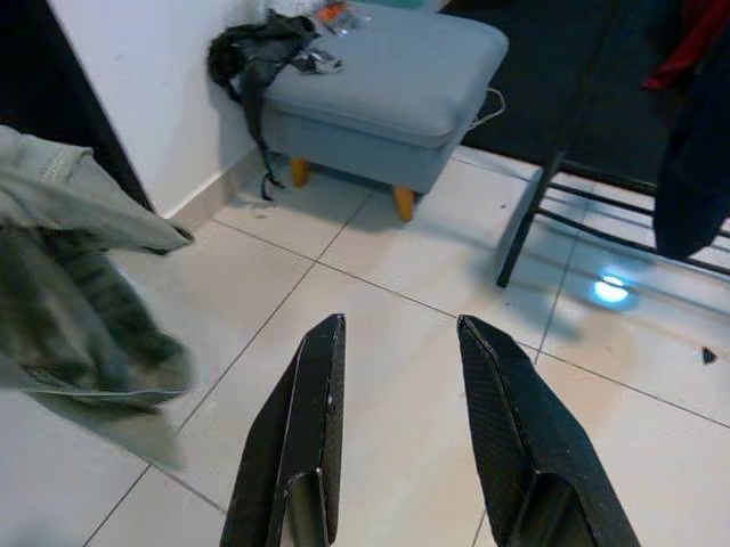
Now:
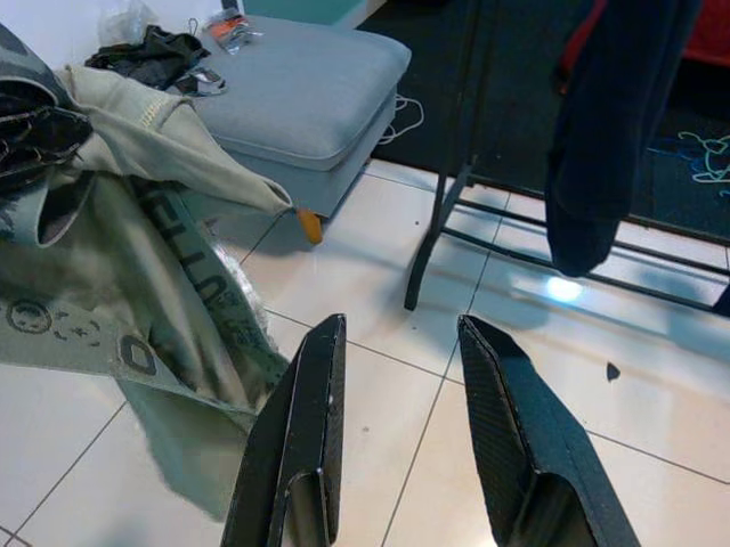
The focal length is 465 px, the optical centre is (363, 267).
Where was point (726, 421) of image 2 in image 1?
out of view
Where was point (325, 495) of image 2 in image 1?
on the gripper
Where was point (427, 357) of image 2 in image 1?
[521, 331]
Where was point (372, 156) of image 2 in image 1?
[461, 141]
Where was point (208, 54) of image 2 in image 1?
[318, 36]
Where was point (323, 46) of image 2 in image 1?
[427, 31]
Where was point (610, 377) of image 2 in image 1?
[706, 361]
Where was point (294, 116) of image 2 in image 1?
[409, 95]
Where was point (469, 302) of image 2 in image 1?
[559, 283]
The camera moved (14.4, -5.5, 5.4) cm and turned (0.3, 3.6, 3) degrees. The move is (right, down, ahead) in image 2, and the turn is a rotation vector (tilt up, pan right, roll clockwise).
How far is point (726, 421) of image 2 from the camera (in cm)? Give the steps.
Match in image 1: out of view, so can't triangulate
Estimated depth ≈ 82.1 cm
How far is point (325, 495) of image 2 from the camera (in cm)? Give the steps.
Match in image 1: it moves with the camera, so can't triangulate
Estimated depth ≈ 7.1 cm
